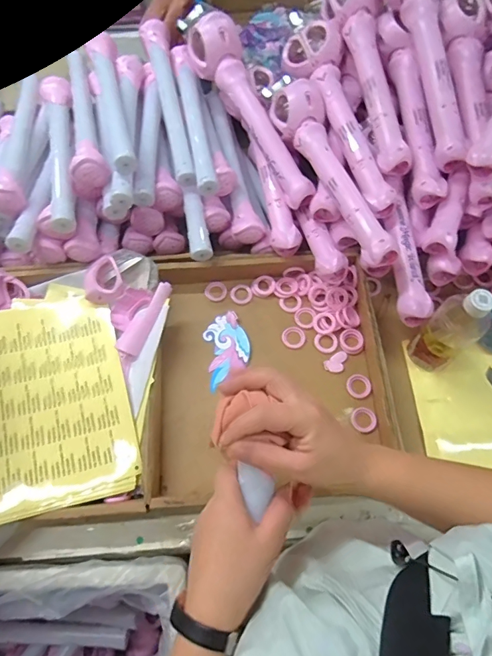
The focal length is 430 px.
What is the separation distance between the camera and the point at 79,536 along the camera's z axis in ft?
1.979

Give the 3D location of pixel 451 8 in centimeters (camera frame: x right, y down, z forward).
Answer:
(30.5, -47.2, 63.8)

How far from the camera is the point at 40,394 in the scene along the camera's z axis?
0.626 metres

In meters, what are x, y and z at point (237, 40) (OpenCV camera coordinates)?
(-0.014, -0.456, 0.681)

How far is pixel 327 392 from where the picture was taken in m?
0.672

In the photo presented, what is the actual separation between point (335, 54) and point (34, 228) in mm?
549

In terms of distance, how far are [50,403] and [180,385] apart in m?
0.192

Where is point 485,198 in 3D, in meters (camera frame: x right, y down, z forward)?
(0.342, -0.184, 0.613)

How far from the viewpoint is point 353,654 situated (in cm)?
23.9

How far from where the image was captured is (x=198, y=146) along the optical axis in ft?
2.222

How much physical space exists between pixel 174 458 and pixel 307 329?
0.293 m

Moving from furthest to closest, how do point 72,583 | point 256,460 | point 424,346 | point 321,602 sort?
point 424,346 → point 72,583 → point 256,460 → point 321,602

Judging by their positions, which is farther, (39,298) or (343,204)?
(39,298)

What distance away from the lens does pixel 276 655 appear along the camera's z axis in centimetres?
24.9

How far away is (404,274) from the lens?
0.620 m

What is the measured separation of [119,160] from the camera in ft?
1.976

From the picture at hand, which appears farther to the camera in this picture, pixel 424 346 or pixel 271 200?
pixel 271 200

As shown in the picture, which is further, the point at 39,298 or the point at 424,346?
the point at 39,298

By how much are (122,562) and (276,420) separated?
38.8 centimetres

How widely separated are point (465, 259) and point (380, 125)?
0.800 feet

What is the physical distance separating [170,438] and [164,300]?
0.700 feet

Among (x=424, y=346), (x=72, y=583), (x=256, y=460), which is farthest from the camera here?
(x=424, y=346)

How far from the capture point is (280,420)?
0.336 meters
